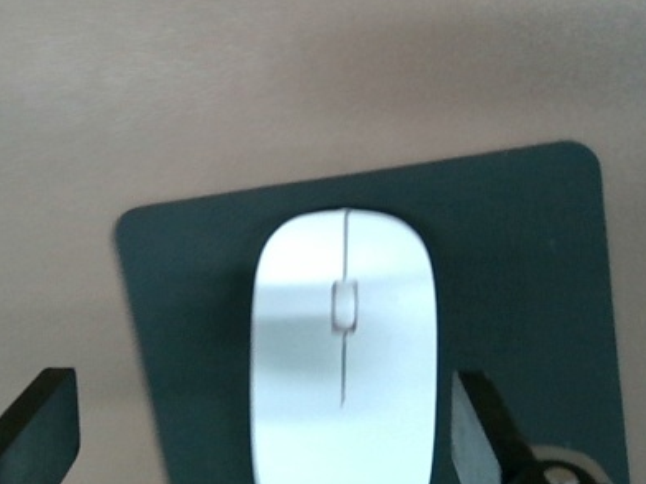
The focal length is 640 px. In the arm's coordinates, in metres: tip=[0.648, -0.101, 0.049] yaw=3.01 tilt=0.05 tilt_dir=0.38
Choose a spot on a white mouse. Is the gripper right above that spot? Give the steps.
White mouse: at (341, 369)
Going straight down, the gripper lands at: (275, 357)
Gap right in the image ≈ 0.020 m
Gap up in the image ≈ -0.003 m
Image right, in the arm's axes = (cos(yaw), sin(yaw)) = (cos(3.01), sin(3.01)) = (-0.991, 0.131)
Image up, in the arm's axes = (-sin(yaw), cos(yaw)) = (-0.131, -0.991)
Move = gap right × image right + gap up × image up = 0.020 × (-0.991, 0.131) + (-0.003) × (-0.131, -0.991) = (-0.019, 0.006) m
Target = tip + move = (0.648, -0.101) + (-0.019, 0.006) = (0.629, -0.095) m
Length of the move = √((-0.019)² + 0.006²) = 0.01992 m
Lined up (within 0.02 m)? 0.01992 < 0.02, so yes
